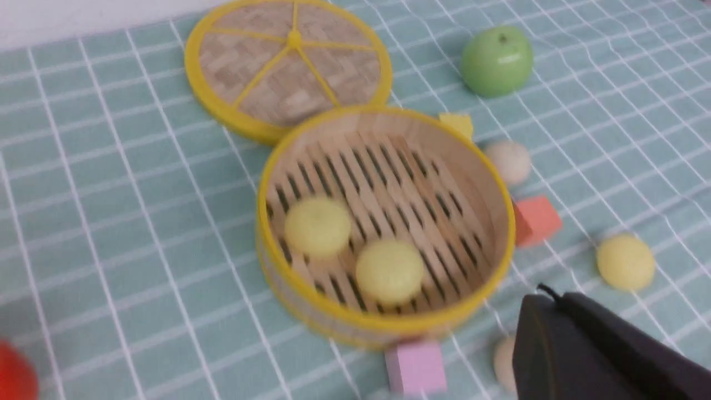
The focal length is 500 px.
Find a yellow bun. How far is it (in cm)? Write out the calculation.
Pixel: (317, 223)
Edges: (284, 227), (350, 227)
Size in pixels = 350 − 284 = 66 px
Real size ≈ 5.5 cm
Distance = focal length × real size / size in pixels = 500 × 5.5 / 66 = 41.7 cm
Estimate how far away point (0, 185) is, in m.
0.437
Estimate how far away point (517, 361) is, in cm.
11.4
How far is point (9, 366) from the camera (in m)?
0.321
